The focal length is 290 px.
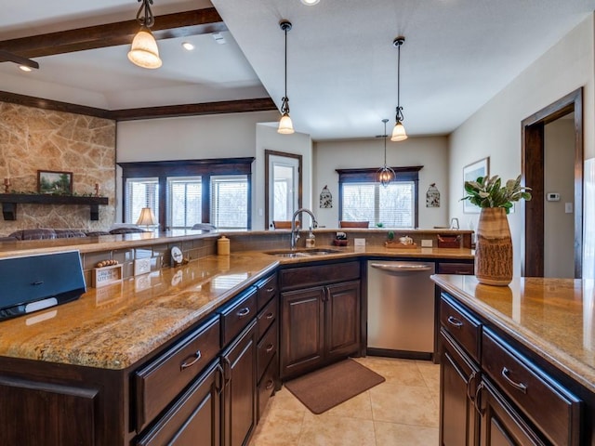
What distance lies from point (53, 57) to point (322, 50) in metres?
4.40

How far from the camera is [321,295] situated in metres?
2.24

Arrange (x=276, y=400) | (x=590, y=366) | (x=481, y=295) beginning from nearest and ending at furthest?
1. (x=590, y=366)
2. (x=481, y=295)
3. (x=276, y=400)

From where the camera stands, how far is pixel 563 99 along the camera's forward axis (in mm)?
2562

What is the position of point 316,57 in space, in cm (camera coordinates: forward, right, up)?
(303, 20, 174)

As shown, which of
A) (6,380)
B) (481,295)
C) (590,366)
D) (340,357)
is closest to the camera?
(590,366)

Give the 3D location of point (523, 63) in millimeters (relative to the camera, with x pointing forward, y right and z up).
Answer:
(3098, 2421, 1705)

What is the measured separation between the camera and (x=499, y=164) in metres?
3.85

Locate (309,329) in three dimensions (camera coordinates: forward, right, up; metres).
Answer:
(2.19, 0.09, -0.81)

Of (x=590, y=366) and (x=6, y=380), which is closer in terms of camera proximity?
(x=590, y=366)

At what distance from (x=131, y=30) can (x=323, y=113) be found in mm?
2775

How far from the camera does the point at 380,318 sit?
253 centimetres

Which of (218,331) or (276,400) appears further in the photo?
(276,400)

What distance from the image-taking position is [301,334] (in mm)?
2152

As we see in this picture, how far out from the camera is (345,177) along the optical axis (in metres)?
6.58

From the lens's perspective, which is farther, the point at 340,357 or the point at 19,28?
the point at 19,28

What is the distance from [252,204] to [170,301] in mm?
4507

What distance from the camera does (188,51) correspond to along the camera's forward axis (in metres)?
4.05

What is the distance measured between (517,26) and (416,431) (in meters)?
3.25

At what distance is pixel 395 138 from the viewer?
9.36 feet

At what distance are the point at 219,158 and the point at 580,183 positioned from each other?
510 centimetres

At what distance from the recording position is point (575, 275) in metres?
2.46

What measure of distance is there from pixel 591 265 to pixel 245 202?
477 centimetres
